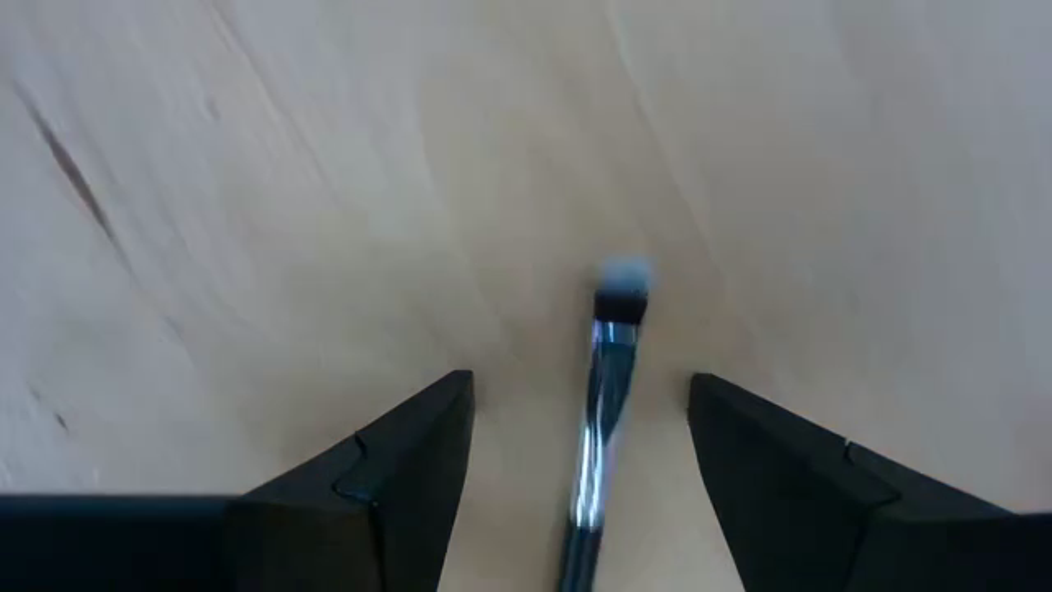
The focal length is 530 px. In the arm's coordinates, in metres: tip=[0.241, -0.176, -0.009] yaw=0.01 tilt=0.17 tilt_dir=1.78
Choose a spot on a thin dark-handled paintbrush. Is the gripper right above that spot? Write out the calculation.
Thin dark-handled paintbrush: at (600, 395)
Going straight down, the gripper lands at: (580, 394)
Error right in the picture ≈ 0.004 m
Error up in the picture ≈ 0.001 m
Picture right, in the arm's axes = (cos(yaw), sin(yaw)) = (cos(0.01), sin(0.01)) = (1.000, 0.010)
Picture up, in the arm's axes = (-sin(yaw), cos(yaw)) = (-0.010, 1.000)
Move = error right * picture right + error up * picture up = 0.004 * (1.000, 0.010) + 0.001 * (-0.010, 1.000) = (0.004, 0.001) m
Target = tip + move = (0.241, -0.176) + (0.004, 0.001) = (0.245, -0.175) m
Length of the move = sqrt(0.004^2 + 0.001^2) = 0.004 m
Lined up (within 0.02 m)? 0.004 < 0.02, so yes
